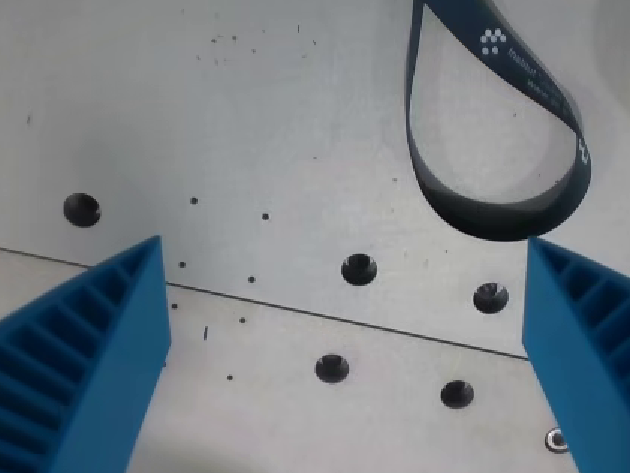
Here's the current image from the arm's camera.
### Which object, point (x=452, y=3) or point (x=295, y=282), has more distance to the camera?
point (x=295, y=282)

### Report the depth value at the dark blue strap at (x=494, y=59). I need it in millimeters. Leave out the unit.
411

### Seen from the camera, which is farther off, the grey metal table at (x=166, y=29) or point (x=273, y=342)?
point (x=273, y=342)

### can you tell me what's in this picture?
two blue gripper fingers are over a grey metal surface with round holes in it, and a dark looped strap with white printing lies near the top right.

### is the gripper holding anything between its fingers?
no, it's empty

### Measure point (x=452, y=3) to the grey metal table at (x=166, y=29), straight line. I need it in millimeters. Leave out the unit.
130

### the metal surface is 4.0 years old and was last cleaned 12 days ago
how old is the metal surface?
the metal surface is 4.0 years old.

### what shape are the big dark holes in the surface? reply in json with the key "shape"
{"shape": "round"}

